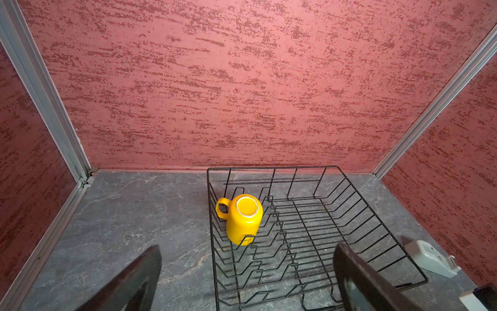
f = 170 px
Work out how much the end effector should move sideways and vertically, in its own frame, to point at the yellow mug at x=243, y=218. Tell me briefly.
Go 0.3 in left and 8.0 in down.
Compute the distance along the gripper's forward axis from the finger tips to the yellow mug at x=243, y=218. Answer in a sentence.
Along where the gripper points, the separation between its tips and the yellow mug at x=243, y=218 is 8.7 in.
